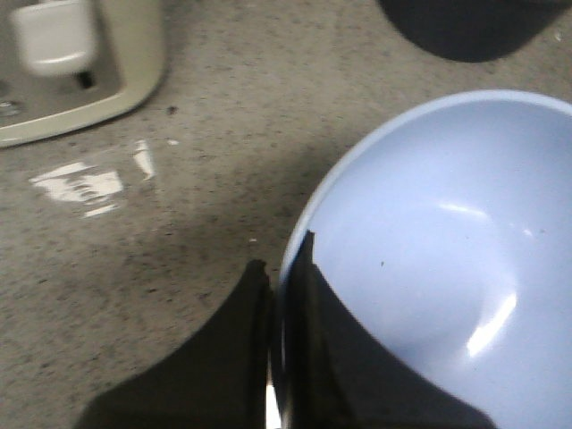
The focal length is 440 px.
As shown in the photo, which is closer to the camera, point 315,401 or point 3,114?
point 315,401

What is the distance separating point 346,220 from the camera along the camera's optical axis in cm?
15.5

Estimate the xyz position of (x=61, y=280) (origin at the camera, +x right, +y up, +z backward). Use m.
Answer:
(-0.134, -0.050, -0.264)

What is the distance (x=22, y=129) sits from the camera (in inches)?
8.98

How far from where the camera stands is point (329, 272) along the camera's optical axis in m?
0.15

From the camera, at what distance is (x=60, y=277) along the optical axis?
26.5cm

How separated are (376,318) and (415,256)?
27 mm

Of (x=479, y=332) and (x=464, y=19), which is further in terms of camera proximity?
(x=464, y=19)

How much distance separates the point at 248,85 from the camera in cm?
32.3

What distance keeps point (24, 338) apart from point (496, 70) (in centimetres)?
38.4

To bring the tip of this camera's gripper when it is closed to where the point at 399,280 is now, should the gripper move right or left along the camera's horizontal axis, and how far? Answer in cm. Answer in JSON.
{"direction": "right", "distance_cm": 4.3}

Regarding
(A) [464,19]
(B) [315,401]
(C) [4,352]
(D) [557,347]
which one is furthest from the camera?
(A) [464,19]

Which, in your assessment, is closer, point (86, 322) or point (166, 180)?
point (86, 322)

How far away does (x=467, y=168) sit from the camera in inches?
6.29

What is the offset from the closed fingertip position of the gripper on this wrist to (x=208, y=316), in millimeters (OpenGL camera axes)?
(-47, -41, -156)

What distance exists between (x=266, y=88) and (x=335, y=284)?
0.20 meters

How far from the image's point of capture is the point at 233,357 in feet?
0.22

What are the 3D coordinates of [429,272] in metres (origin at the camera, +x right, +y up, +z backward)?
(0.054, -0.029, -0.168)

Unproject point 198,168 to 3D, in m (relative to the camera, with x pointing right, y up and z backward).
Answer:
(-0.059, 0.019, -0.299)

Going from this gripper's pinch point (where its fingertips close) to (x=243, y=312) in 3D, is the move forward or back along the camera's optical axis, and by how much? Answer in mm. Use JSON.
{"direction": "back", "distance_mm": 32}

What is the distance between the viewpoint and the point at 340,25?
0.35 metres

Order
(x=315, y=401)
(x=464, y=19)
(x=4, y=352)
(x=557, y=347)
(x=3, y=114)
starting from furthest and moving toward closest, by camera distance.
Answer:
1. (x=464, y=19)
2. (x=4, y=352)
3. (x=3, y=114)
4. (x=557, y=347)
5. (x=315, y=401)

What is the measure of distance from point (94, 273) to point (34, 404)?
0.249 feet

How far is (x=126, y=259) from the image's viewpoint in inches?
10.76

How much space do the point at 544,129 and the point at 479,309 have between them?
71mm

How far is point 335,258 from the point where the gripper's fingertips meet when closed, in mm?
44
